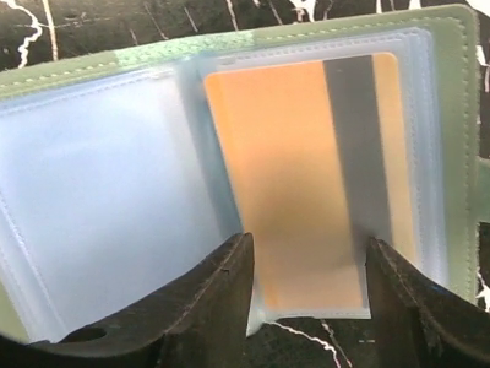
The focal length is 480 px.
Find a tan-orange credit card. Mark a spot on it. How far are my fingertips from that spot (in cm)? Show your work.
Where the fingertips would meet: at (308, 249), depth ≈ 14.9 cm
Tan-orange credit card: at (311, 131), depth ≈ 13.3 cm
Ahead = object depth - fingertip depth = 13.3 - 14.9 = -1.6 cm
Right of the fingertips ≈ 0.1 cm
Down from the fingertips ≈ -3.4 cm
Straight-line distance = √(ahead² + right² + down²) = √((-1.6)² + 0.1² + (-3.4)²) = 3.8 cm
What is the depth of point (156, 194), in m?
0.15
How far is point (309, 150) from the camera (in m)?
0.14
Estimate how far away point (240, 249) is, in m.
0.13
